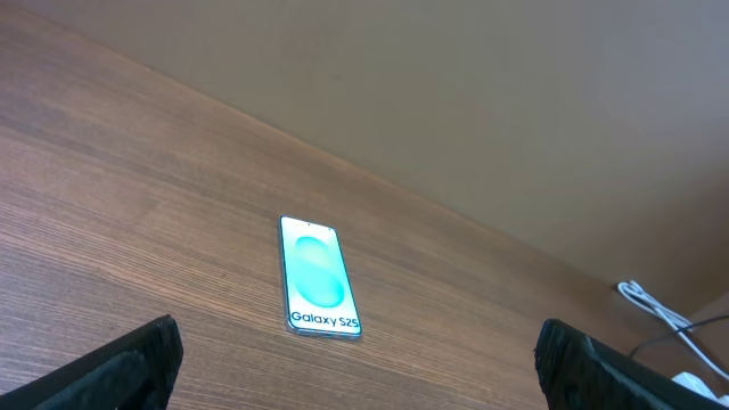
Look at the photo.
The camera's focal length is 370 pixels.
Exercise: find the lateral displacement from the fingertips to the phone near (317, 275). 4.6 cm left.
How far should the end effector advance along its axis to be level with the phone near (317, 275)? 21.9 cm.
